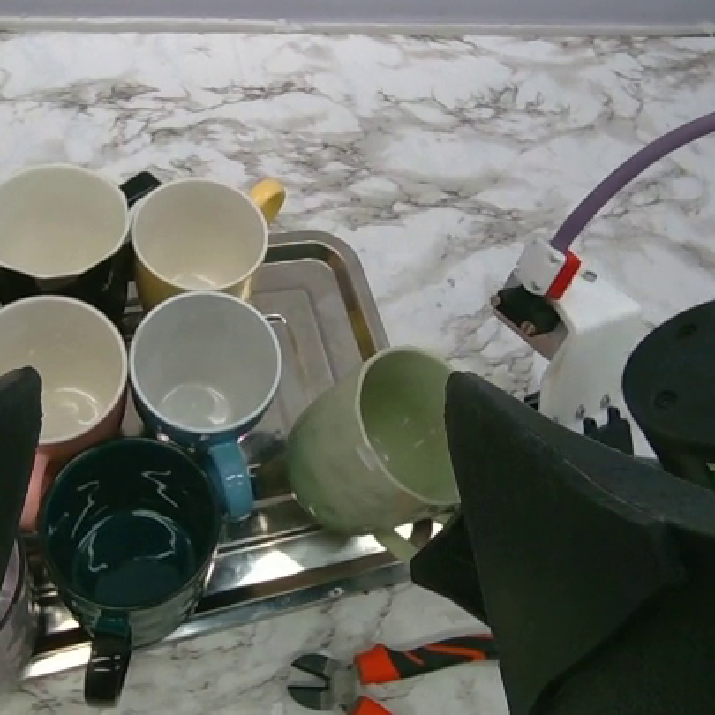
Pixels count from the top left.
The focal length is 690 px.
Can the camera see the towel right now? No
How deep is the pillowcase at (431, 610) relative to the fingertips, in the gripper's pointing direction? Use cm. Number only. Pillowcase not found
